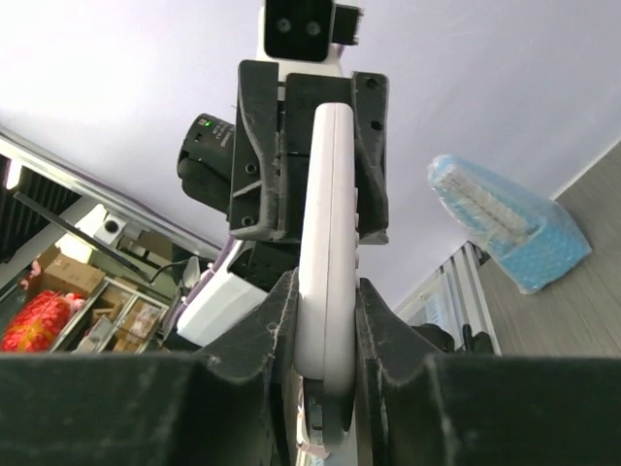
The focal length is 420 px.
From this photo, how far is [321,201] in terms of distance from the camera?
0.14m

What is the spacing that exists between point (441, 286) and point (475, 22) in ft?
1.44

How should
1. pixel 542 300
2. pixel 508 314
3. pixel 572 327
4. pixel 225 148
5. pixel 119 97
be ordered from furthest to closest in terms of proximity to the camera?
pixel 119 97 → pixel 508 314 → pixel 542 300 → pixel 572 327 → pixel 225 148

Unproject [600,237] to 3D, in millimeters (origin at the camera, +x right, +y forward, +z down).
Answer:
(361, 497, 5)

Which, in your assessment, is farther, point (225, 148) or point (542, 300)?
point (542, 300)

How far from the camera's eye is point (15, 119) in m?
0.76

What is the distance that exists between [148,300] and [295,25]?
3998 mm

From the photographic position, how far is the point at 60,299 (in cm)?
356.8

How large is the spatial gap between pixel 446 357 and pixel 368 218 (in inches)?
5.70

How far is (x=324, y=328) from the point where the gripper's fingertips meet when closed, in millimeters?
41

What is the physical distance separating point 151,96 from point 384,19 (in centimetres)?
38.5

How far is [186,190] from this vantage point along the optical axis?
0.35m

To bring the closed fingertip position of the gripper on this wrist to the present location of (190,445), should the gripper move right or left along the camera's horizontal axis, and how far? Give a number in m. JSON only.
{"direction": "left", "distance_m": 0.017}

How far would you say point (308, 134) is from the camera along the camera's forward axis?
0.772 ft

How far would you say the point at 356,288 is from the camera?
0.396ft

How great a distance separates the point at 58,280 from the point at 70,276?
3.55 inches

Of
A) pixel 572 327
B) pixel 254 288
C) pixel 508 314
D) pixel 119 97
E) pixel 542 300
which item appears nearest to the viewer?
pixel 254 288

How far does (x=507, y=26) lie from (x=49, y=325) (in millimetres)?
3784

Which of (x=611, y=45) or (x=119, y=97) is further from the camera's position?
(x=119, y=97)

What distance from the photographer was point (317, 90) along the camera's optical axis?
24.1 centimetres

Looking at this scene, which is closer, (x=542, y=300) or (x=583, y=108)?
(x=542, y=300)

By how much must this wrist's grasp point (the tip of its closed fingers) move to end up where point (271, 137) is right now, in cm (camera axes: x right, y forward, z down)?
(-2.6, 6.3, -6.5)

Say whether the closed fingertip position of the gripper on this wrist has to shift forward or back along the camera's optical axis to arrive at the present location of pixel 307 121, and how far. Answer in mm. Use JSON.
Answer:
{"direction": "forward", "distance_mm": 88}

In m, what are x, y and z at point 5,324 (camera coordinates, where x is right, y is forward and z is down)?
(-2.495, 3.571, 0.752)

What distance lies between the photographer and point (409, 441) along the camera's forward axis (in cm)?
4.5

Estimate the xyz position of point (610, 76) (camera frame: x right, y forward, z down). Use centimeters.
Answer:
(43.2, 57.2, -22.6)

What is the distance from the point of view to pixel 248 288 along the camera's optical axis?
16.03 inches
